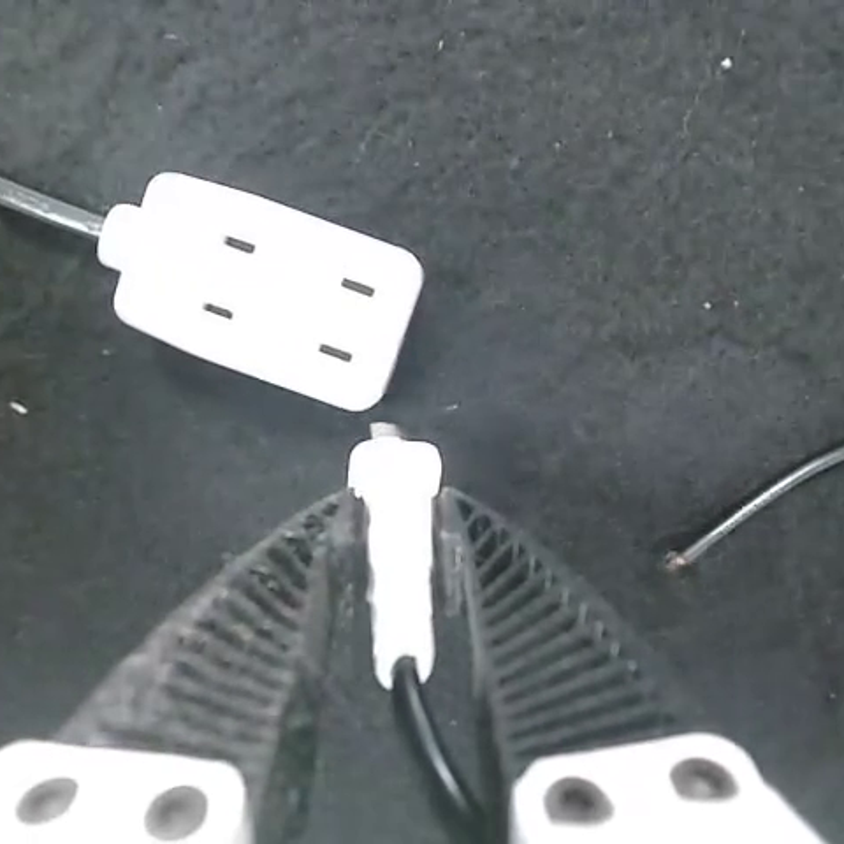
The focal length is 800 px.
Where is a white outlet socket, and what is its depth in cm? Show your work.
Location: (264, 315)
Edge pixels: (102, 230), (401, 339)
Size in pixels = √((401 - 102)² + (339 - 230)²) = 318 px
Real size ≈ 5.7 cm
Distance from the camera = focal length × real size / size in pixels = 800 × 5.7 / 318 = 14.3 cm
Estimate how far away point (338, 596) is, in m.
0.112
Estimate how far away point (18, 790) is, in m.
0.072
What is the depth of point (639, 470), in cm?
16.1
